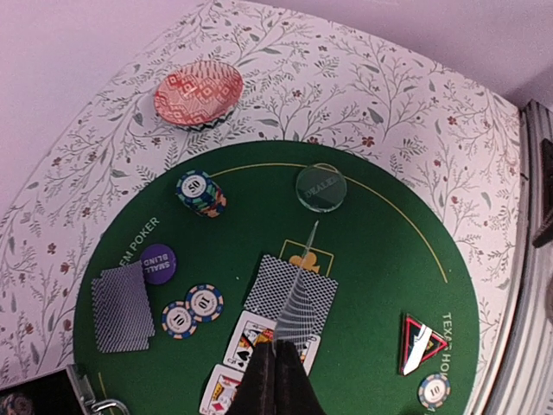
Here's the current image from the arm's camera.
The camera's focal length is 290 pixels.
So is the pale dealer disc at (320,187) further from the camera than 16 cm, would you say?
yes
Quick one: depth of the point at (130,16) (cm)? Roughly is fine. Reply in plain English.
Looking through the camera, the point at (130,16) is about 41 cm away.
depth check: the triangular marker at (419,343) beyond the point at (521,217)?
no
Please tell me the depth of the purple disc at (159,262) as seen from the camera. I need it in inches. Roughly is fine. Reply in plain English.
The purple disc at (159,262) lies at roughly 12 in from the camera.
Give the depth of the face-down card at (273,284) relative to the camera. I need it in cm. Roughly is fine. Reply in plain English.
From the lens, the face-down card at (273,284) is about 30 cm away.
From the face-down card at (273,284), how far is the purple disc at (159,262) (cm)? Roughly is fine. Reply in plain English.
As the crow flies, the face-down card at (273,284) to the purple disc at (159,262) is 13 cm.
